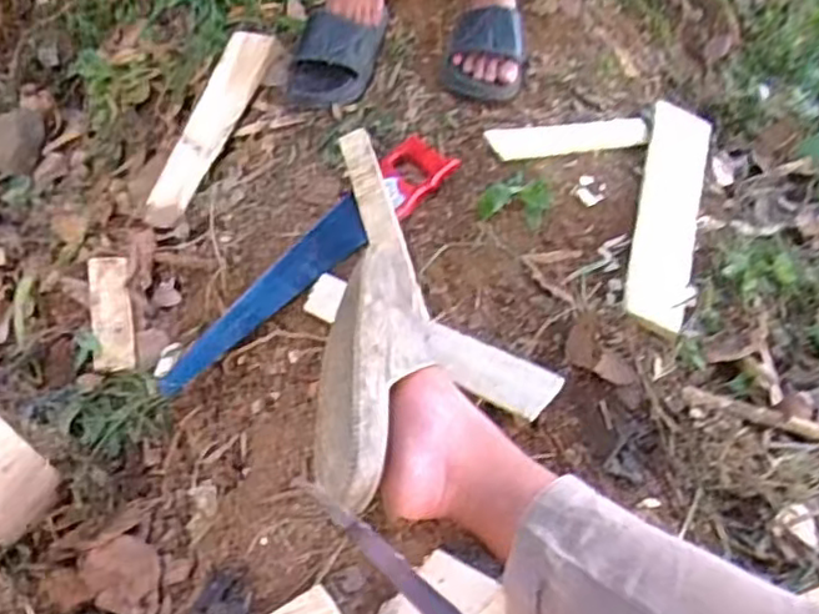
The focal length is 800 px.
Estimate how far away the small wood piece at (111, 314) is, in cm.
108.6
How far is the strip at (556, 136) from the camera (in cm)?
113.3
